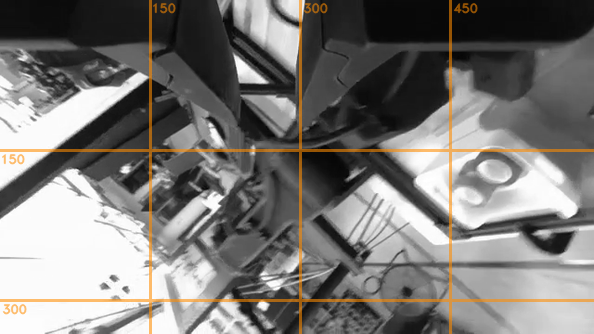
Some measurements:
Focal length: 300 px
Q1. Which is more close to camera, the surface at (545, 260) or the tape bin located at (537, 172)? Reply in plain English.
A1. Of the surface at (545, 260) and the tape bin located at (537, 172), the one in front from the camera's view is the tape bin located at (537, 172).

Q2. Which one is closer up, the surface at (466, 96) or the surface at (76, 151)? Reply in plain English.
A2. Between the surface at (466, 96) and the surface at (76, 151), the one closer to the camera is the surface at (466, 96).

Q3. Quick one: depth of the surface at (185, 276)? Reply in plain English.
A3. The distance between the lens and the surface at (185, 276) is 109.3 centimetres.

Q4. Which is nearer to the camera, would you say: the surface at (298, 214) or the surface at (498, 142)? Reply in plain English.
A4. The nearer to the camera, of the surface at (298, 214) and the surface at (498, 142), is the surface at (298, 214).

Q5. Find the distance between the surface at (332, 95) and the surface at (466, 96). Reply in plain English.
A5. The 3D distance between the surface at (332, 95) and the surface at (466, 96) comes to 46.4 centimetres.

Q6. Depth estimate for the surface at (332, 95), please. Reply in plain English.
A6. The depth of the surface at (332, 95) is 8.0 centimetres.

